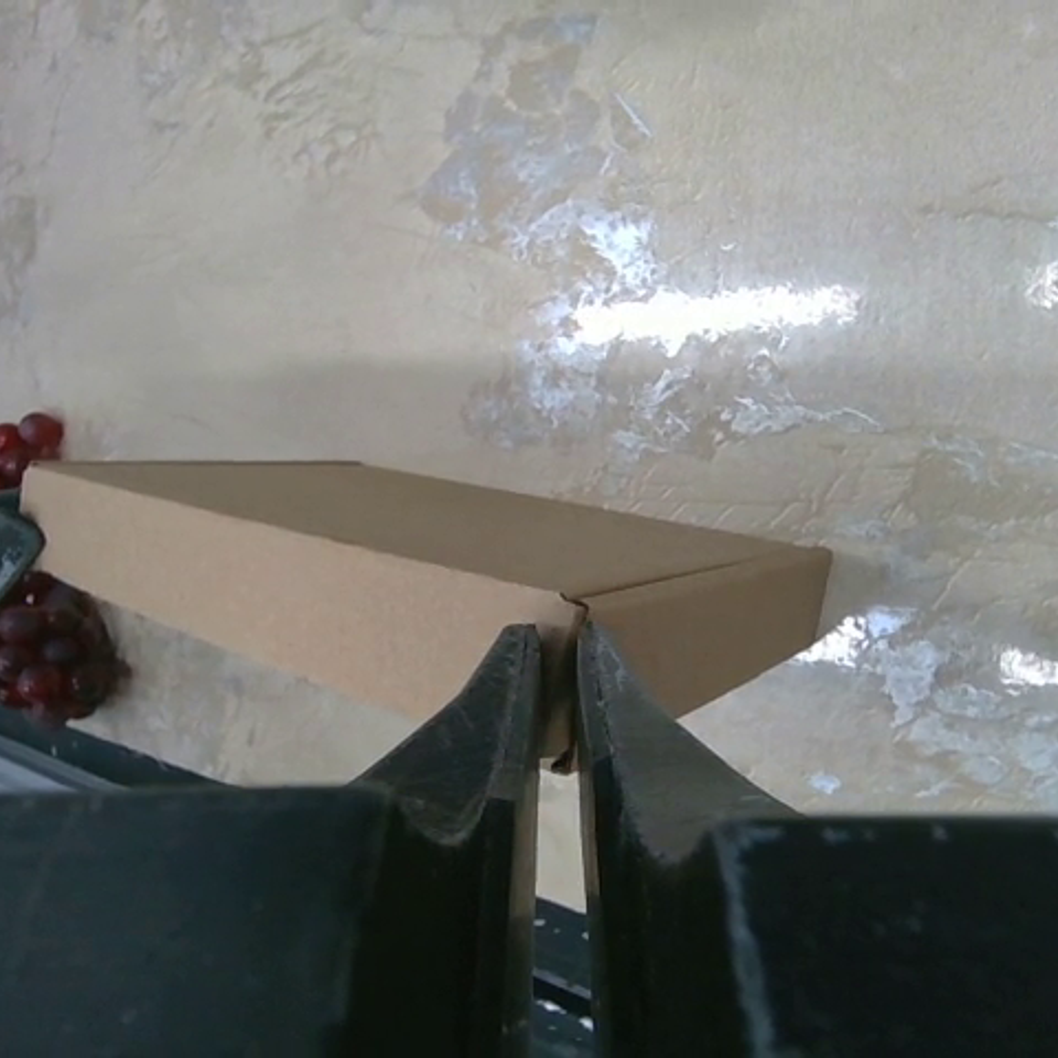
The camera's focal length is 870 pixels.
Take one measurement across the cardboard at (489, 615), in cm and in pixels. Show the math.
Physical span: about 20.7 cm
Endpoints: (44, 534), (770, 667)
Apparent span = sqrt((770 - 44)^2 + (667 - 534)^2) = 738 px
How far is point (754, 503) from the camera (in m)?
0.266
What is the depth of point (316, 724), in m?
0.398
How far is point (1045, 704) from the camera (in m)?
0.226
